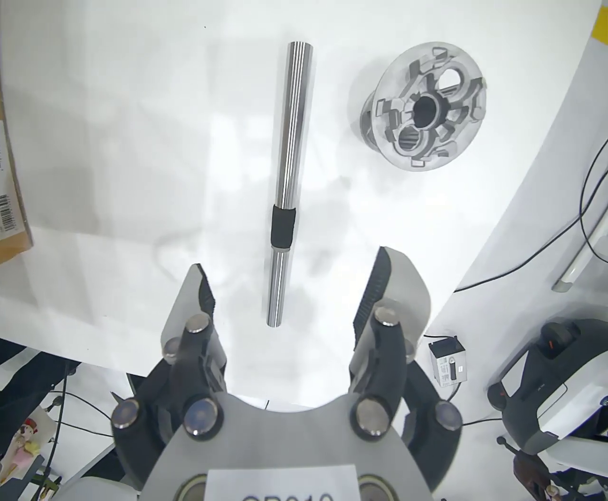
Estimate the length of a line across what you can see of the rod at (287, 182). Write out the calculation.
True span ≈ 23.6 cm
Endpoints: (274, 327), (301, 42)
Span in pixels = sqrt((301 - 274)^2 + (327 - 42)^2) = 286 px
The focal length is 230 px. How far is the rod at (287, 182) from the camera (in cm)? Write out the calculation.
Depth = focal length * true span / span in pixels = 230 * 23.6 / 286 = 19.0 cm
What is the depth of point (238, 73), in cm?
15.2
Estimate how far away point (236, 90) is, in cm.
15.7
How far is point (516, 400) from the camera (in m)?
0.956
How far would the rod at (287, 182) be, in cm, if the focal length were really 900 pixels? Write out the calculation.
Depth = focal length * true span / span in pixels = 900 * 23.6 / 286 = 74.3 cm
